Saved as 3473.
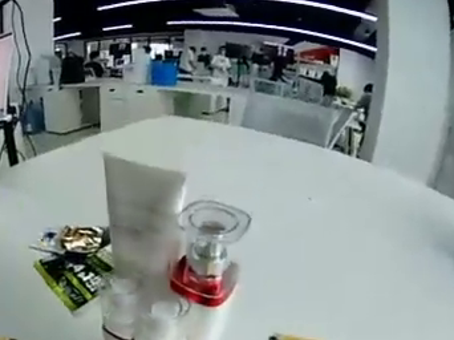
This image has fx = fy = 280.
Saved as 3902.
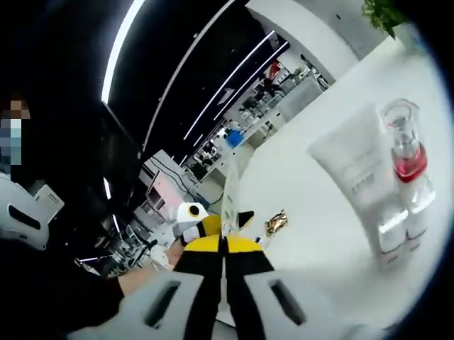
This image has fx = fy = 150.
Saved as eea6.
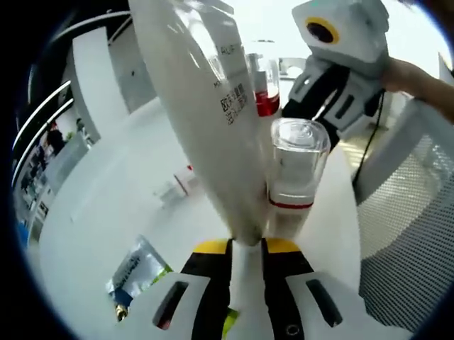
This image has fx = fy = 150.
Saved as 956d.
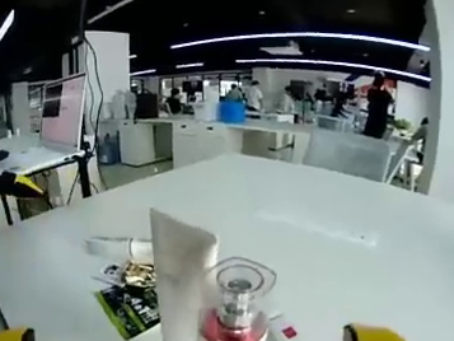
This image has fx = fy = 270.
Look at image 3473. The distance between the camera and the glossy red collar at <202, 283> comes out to 15.1 cm.
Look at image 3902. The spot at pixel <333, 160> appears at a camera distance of 31.4 cm.
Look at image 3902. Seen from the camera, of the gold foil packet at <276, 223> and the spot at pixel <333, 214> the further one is the gold foil packet at <276, 223>.
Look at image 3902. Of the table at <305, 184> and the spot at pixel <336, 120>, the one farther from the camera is the spot at pixel <336, 120>.
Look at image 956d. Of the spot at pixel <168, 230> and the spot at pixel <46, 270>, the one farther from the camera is the spot at pixel <46, 270>.
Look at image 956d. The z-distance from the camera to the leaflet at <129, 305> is 30.9 cm.
